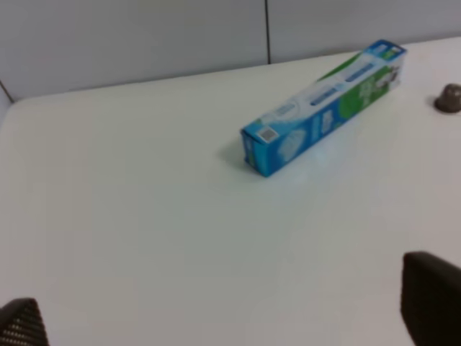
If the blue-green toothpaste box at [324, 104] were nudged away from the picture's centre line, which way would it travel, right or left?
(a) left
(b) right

b

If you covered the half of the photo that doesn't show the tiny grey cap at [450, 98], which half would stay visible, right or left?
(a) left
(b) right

b

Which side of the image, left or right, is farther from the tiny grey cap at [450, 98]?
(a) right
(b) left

b

